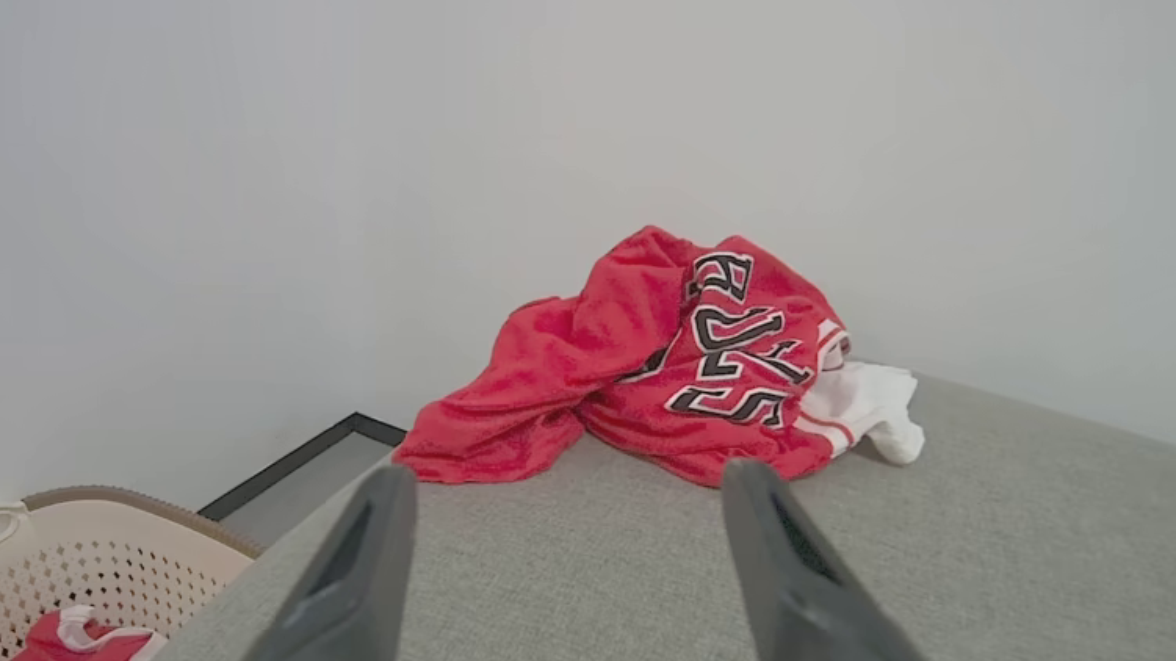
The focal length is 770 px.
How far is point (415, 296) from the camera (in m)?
0.909
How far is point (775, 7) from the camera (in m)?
0.629
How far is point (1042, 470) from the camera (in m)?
0.415
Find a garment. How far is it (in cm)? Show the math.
Position in the image: (691, 362)
Endpoints: (659, 463), (663, 231)
Apparent span = sqrt((663 - 659)^2 + (463 - 231)^2) = 232 px
Real span ≈ 12.8 cm
Depth = focal length * real span / apparent span = 770 * 12.8 / 232 = 42.5 cm
